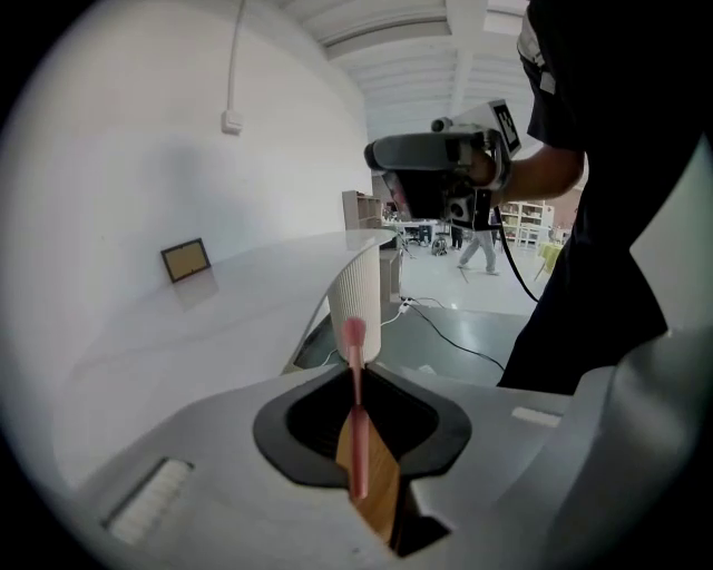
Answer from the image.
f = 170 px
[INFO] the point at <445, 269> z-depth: 2.92 m
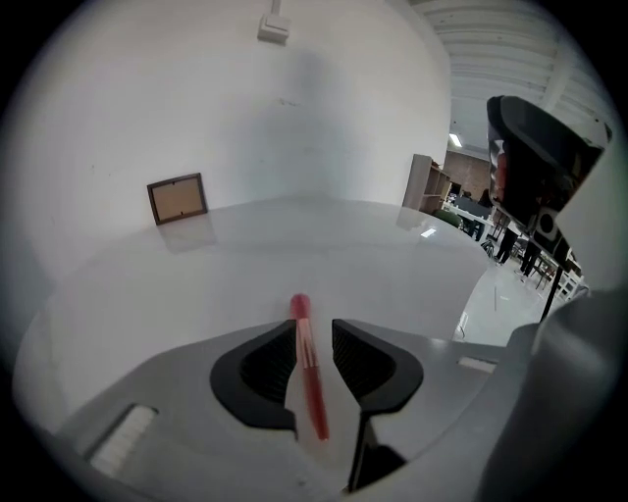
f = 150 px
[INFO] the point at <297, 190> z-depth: 0.53 m
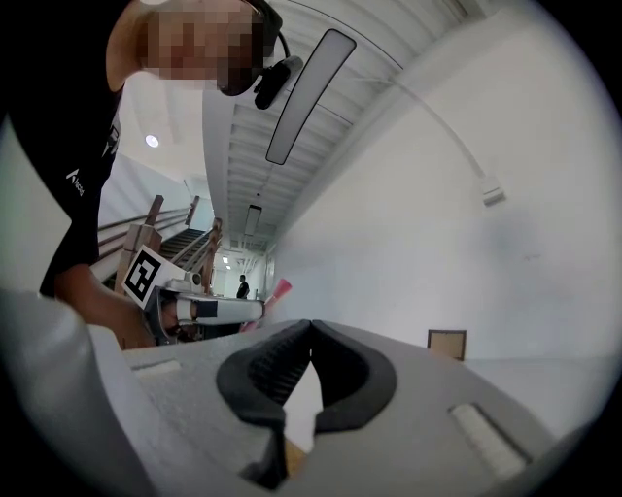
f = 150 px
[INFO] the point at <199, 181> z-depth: 3.50 m
